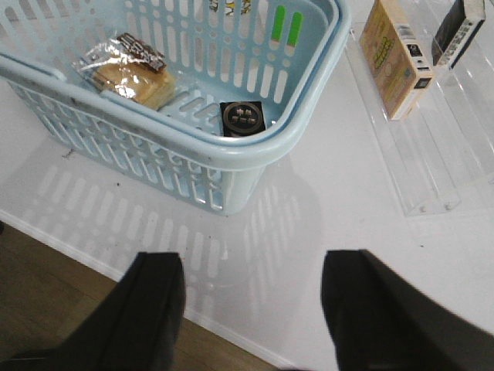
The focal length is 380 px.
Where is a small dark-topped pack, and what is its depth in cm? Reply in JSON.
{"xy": [243, 118], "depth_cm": 46.5}
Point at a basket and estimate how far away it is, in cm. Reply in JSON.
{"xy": [302, 128], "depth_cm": 28.4}
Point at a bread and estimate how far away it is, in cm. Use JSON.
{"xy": [126, 73], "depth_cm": 45.6}
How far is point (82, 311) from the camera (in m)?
1.054
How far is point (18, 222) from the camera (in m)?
0.417
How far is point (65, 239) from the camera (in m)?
0.411
